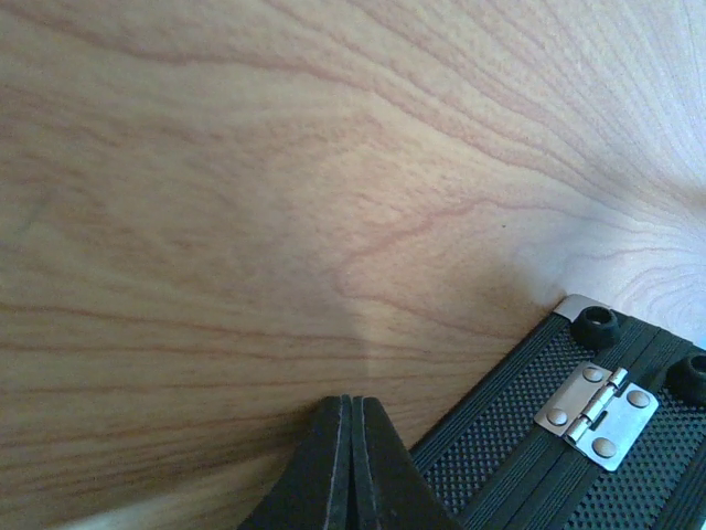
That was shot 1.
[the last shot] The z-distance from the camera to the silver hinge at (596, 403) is 0.13 meters.
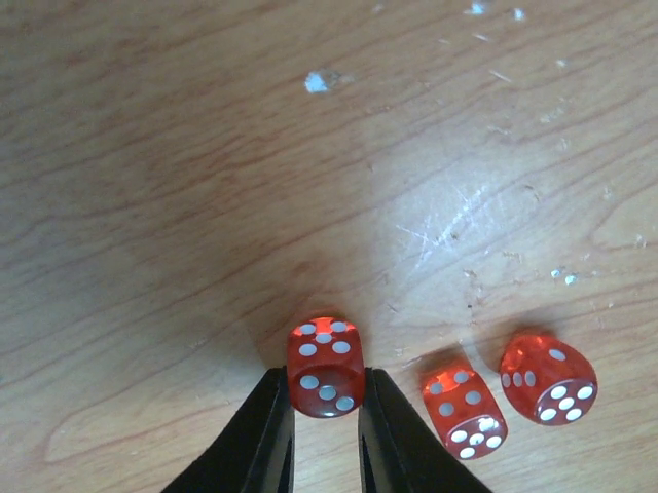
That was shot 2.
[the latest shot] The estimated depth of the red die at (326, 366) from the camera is 0.08 meters.
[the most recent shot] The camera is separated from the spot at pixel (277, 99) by 0.07 meters.
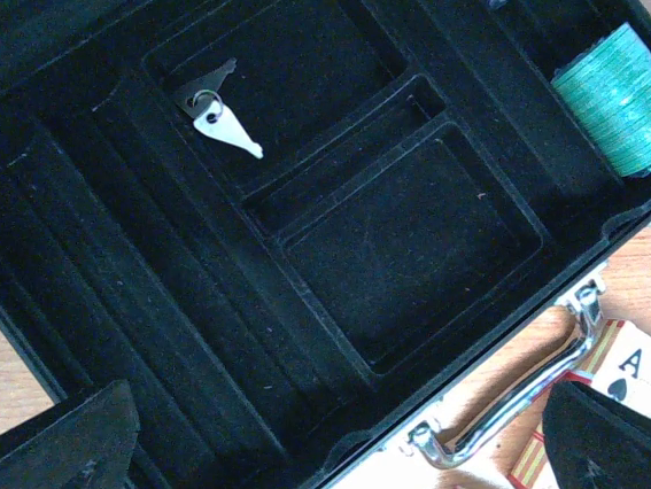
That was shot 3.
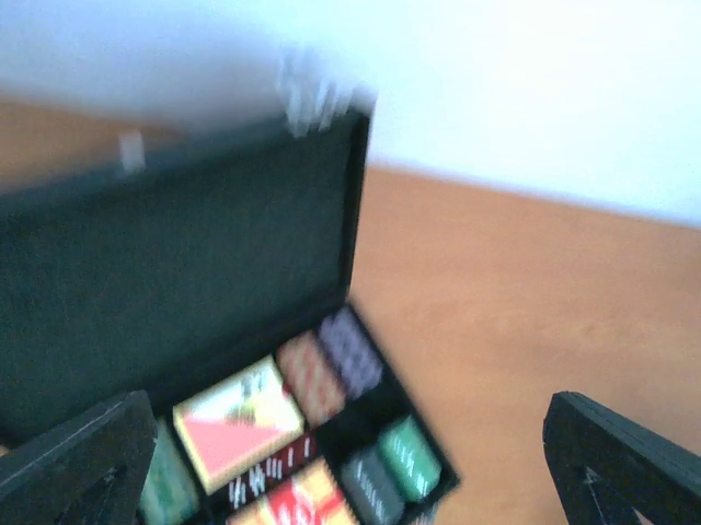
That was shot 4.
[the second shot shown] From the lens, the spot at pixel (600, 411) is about 0.12 meters away.
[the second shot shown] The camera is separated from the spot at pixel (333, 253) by 0.09 meters.
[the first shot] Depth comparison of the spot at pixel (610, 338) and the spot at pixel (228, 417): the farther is the spot at pixel (610, 338).
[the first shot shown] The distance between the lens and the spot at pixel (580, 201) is 0.15 meters.
